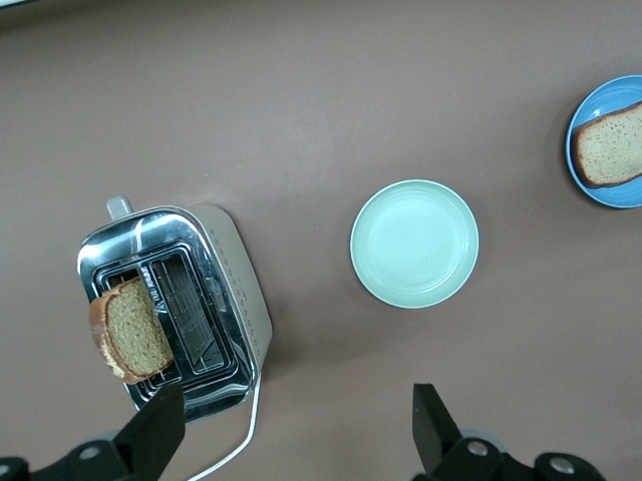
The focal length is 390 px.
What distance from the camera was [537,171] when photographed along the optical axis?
60.8 centimetres

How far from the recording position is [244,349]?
44.6 cm

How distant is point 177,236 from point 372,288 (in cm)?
30.8

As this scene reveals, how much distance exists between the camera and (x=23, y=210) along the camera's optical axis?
1.953 feet

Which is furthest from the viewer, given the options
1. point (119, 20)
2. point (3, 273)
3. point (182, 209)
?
point (3, 273)

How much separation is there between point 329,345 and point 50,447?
494mm

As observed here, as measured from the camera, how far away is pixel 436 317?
0.631 metres

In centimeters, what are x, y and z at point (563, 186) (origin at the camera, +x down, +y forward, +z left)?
(-9.2, 61.2, -37.9)

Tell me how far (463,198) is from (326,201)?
0.710ft

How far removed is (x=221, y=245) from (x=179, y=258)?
53 mm

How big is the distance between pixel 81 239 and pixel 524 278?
707mm

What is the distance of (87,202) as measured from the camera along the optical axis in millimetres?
597

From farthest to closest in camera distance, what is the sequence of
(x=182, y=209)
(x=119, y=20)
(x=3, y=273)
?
(x=3, y=273) → (x=119, y=20) → (x=182, y=209)

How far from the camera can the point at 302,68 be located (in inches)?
22.89

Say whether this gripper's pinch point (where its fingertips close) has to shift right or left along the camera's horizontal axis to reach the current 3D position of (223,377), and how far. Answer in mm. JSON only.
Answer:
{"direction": "left", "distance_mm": 106}

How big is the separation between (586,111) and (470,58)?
0.196 metres

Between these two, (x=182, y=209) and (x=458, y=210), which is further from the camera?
(x=458, y=210)

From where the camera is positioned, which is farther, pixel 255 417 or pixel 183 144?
pixel 255 417

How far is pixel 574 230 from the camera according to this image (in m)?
0.621

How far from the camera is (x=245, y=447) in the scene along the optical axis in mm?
648

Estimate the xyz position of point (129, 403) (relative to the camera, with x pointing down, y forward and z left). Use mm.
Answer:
(261, 635, 320)

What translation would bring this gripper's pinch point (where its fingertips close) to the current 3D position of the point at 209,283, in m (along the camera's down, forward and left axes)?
(-0.019, 0.270, 0.118)

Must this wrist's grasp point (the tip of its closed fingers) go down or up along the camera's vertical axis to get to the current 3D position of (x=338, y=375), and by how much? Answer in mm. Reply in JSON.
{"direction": "down", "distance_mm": 153}

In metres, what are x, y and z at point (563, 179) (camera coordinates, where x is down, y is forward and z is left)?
(-0.103, 0.611, -0.379)

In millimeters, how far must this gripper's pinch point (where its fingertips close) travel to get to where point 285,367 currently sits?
493

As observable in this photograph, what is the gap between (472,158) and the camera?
603mm
